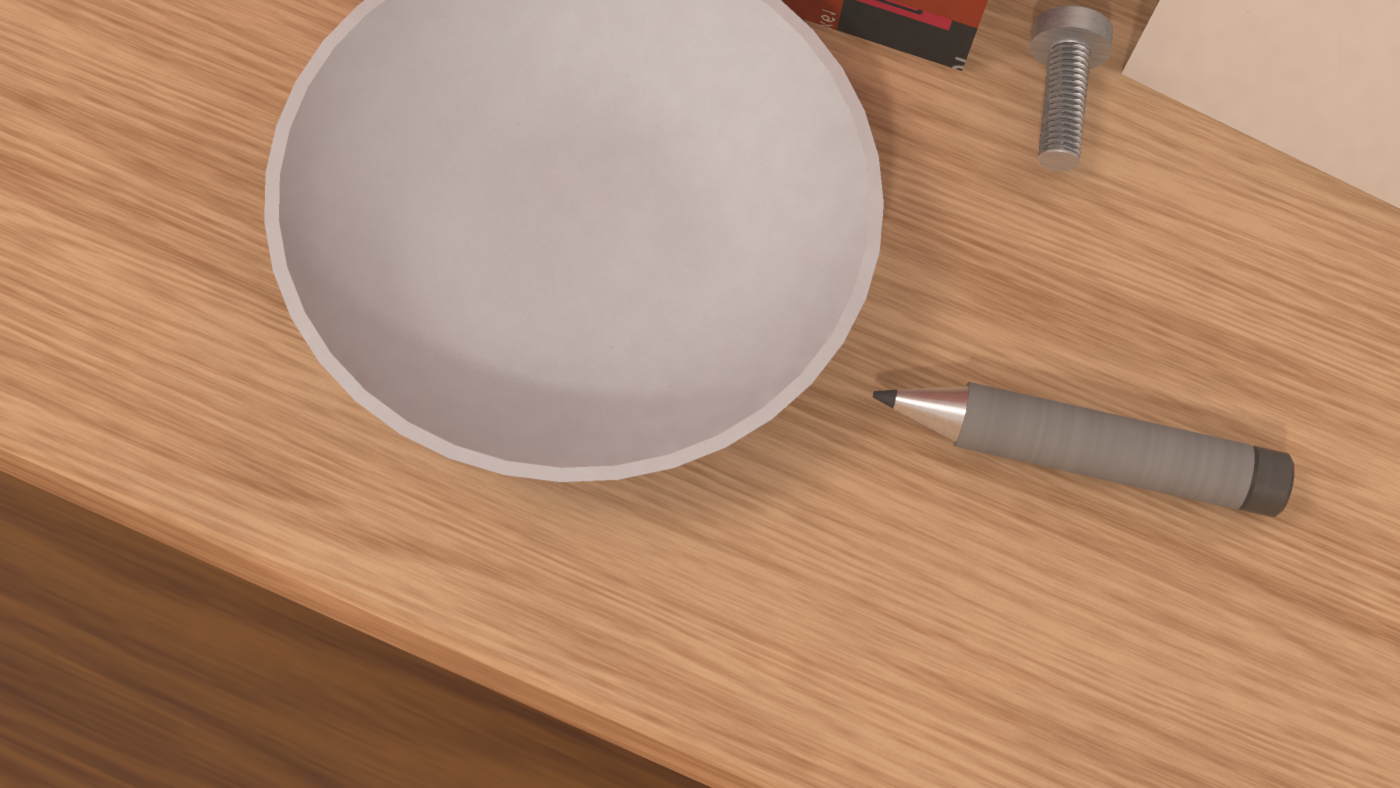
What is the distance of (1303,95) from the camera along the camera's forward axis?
16.43 inches

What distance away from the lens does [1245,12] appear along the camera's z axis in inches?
15.88

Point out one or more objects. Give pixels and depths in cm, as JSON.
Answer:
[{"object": "marker", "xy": [1102, 445], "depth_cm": 39.5}, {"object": "bolt", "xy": [1067, 77], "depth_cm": 42.8}]

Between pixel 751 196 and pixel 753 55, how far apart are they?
0.03 m

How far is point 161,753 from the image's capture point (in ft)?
3.36

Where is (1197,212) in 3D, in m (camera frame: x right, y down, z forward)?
(0.117, -0.043, 0.432)

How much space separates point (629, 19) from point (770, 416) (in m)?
0.11

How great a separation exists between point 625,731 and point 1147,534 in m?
0.12

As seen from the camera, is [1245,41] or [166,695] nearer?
[1245,41]

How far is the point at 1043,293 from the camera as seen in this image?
1.387ft

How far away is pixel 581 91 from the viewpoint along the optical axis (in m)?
0.43

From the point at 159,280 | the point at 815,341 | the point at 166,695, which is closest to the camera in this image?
the point at 815,341

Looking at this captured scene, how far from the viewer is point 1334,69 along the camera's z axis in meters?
0.41

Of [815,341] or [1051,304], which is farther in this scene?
[1051,304]

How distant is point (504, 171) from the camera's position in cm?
42.1

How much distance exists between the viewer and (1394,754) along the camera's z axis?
0.39 meters

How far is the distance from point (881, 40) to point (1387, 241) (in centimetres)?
12.9

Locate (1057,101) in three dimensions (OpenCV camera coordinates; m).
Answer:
(0.083, -0.068, 0.425)
